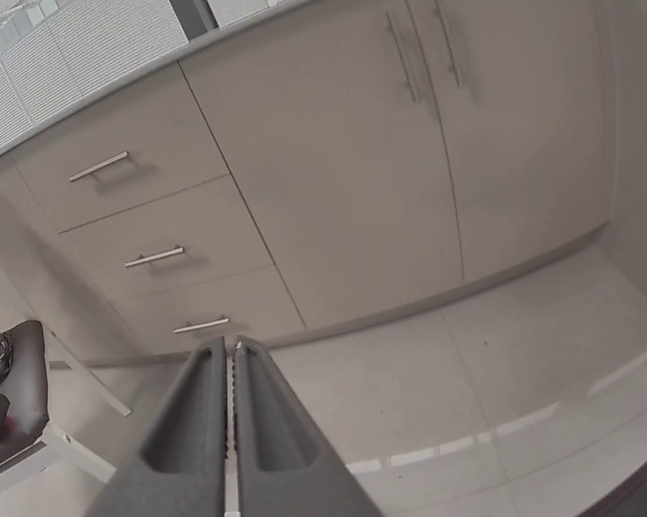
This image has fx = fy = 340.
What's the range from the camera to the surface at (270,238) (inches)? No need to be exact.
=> about 26in
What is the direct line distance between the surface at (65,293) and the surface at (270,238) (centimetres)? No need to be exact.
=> about 58cm
